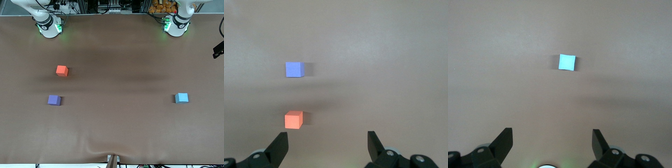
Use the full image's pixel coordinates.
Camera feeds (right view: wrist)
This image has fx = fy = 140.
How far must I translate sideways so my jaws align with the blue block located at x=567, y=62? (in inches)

1.3 inches to the right

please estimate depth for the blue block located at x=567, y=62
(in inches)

21.2 inches

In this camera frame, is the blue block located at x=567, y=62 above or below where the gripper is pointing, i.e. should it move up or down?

up

